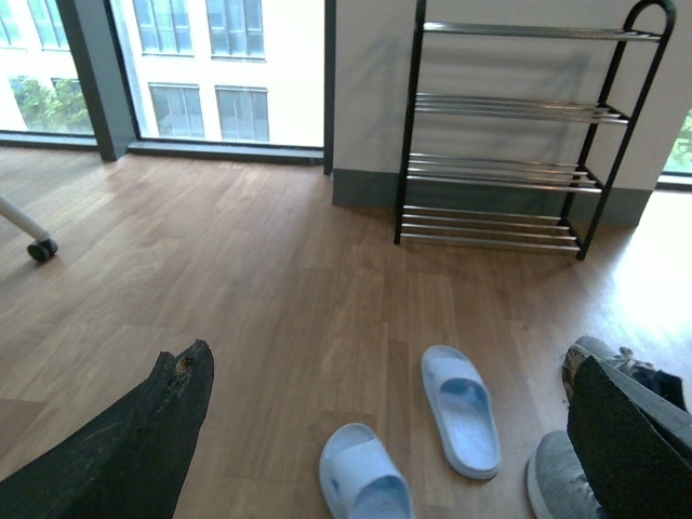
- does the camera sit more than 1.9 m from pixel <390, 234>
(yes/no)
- no
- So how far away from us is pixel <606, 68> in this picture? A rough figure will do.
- 107 cm
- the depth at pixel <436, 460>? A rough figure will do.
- 65 cm
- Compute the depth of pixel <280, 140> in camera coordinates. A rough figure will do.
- 187 cm
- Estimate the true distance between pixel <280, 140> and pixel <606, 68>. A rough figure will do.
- 123 cm
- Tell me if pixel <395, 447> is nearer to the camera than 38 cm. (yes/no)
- no
